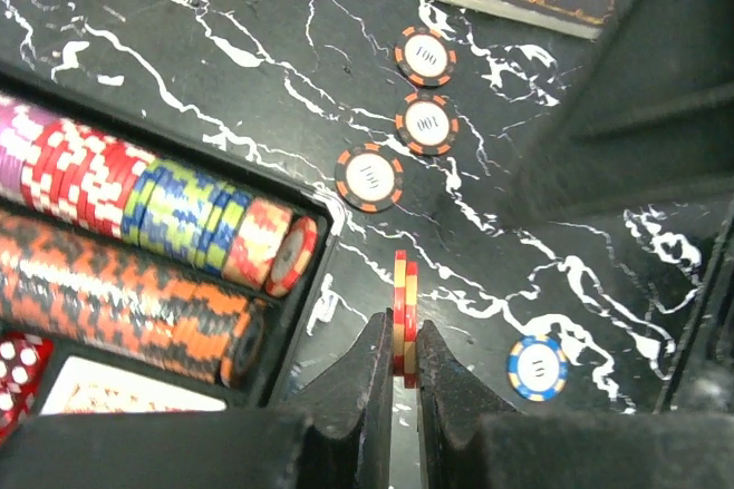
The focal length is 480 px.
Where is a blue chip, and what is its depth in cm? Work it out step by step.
Pixel: (537, 367)
Endpoints: (538, 336), (538, 401)
Span in the image = 401 - 336 = 65 px
Actual span: about 3.9 cm
Depth = focal length * actual span / span in the image = 480 * 3.9 / 65 = 28.8 cm
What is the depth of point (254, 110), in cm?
26.0
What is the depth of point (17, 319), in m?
0.18
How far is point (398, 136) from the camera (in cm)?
28.6
